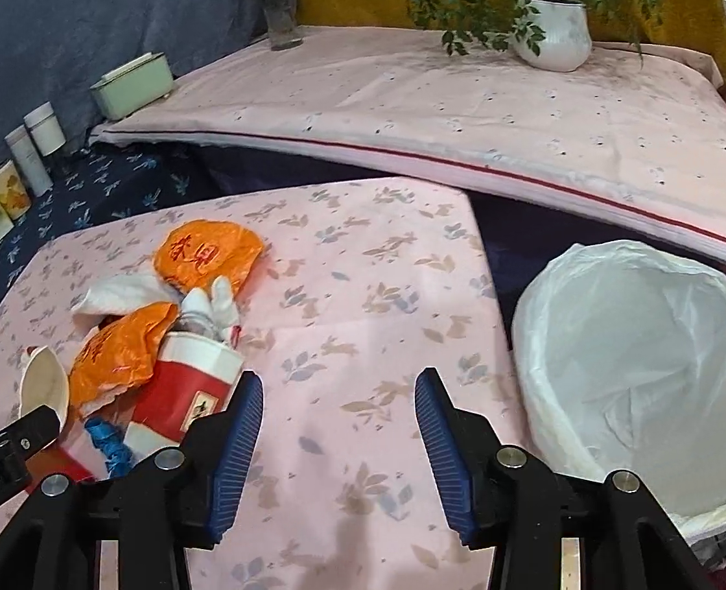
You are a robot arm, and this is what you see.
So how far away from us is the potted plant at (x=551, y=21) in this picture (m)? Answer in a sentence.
The potted plant at (x=551, y=21) appears at a camera distance of 0.515 meters.
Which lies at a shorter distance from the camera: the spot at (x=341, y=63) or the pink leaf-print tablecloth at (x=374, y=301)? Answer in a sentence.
Measured from the camera, the closer of the spot at (x=341, y=63) and the pink leaf-print tablecloth at (x=374, y=301) is the pink leaf-print tablecloth at (x=374, y=301).
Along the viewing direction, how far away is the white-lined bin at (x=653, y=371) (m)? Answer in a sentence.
In camera coordinates, the white-lined bin at (x=653, y=371) has a depth of 0.349 meters.
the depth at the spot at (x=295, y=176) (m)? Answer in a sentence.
From the lens, the spot at (x=295, y=176) is about 0.568 meters away.
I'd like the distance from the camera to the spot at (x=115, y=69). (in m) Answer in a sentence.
The estimated depth of the spot at (x=115, y=69) from the camera is 0.794 meters.
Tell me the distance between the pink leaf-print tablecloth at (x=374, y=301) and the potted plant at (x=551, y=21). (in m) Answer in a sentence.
The actual distance between the pink leaf-print tablecloth at (x=374, y=301) and the potted plant at (x=551, y=21) is close to 0.598 meters.
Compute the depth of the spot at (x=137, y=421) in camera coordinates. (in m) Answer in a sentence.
The spot at (x=137, y=421) is at a depth of 0.225 meters.
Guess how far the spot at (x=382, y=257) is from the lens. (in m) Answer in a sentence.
The depth of the spot at (x=382, y=257) is 0.361 meters.
